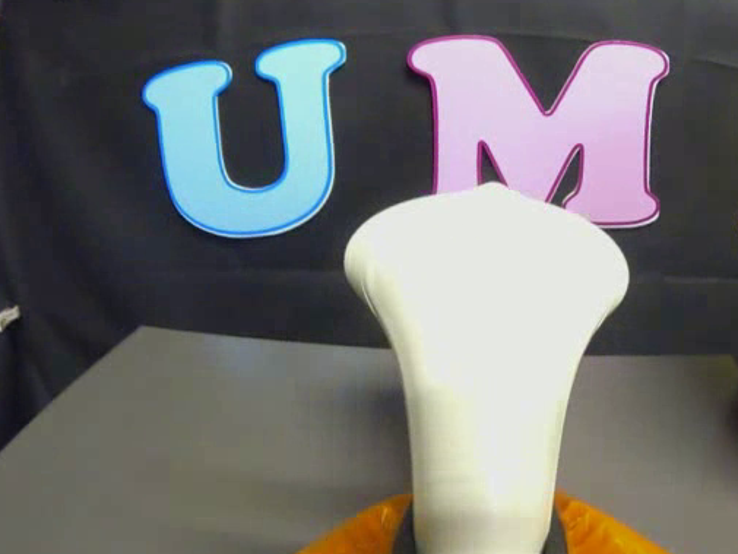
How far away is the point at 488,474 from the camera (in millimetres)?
104

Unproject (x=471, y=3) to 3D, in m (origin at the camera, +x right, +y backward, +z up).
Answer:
(0.112, -0.541, 0.427)

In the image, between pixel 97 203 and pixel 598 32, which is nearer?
pixel 598 32

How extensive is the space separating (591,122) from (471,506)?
0.624m

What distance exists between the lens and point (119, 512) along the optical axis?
0.231 meters

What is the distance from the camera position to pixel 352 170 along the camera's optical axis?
669mm

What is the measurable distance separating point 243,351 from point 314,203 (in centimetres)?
35.9

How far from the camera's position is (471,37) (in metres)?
0.555

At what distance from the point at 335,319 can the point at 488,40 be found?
0.532m

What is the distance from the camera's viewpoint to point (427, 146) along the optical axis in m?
0.641

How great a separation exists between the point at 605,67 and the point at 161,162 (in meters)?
0.670

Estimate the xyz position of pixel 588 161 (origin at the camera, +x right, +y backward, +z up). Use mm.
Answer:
(295, -595, 189)

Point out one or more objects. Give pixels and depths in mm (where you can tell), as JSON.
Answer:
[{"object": "grey tabletop", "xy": [196, 461], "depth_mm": 273}, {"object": "white garment steamer", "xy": [484, 360]}, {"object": "black cloth wall", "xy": [22, 183]}]

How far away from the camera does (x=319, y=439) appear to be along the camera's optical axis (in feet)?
0.931

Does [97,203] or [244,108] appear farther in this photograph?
[97,203]

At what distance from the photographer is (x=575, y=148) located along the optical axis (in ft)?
1.944

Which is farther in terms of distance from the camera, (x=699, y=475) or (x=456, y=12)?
(x=456, y=12)

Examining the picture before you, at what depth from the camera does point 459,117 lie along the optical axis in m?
0.608
